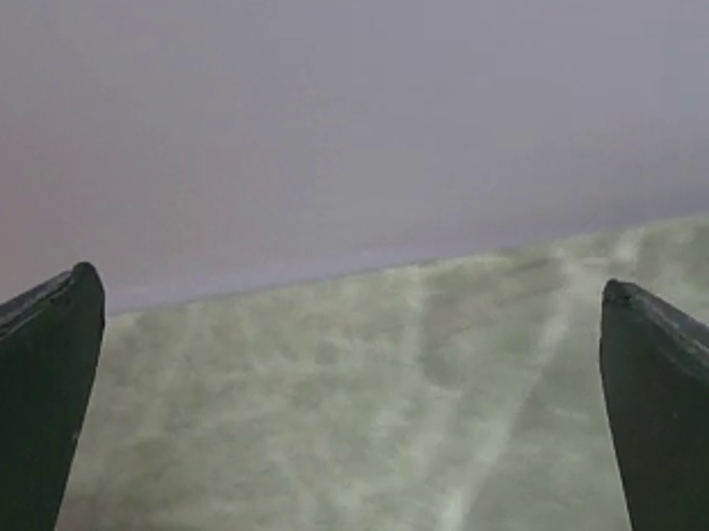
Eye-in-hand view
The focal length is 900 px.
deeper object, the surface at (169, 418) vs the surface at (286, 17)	The surface at (169, 418)
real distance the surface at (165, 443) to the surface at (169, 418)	0.4in
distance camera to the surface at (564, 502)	14.4in
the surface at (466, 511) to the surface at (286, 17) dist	8.3in
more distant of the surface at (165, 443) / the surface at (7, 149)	The surface at (165, 443)
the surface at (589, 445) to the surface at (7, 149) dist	10.3in
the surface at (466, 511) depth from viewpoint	14.6in
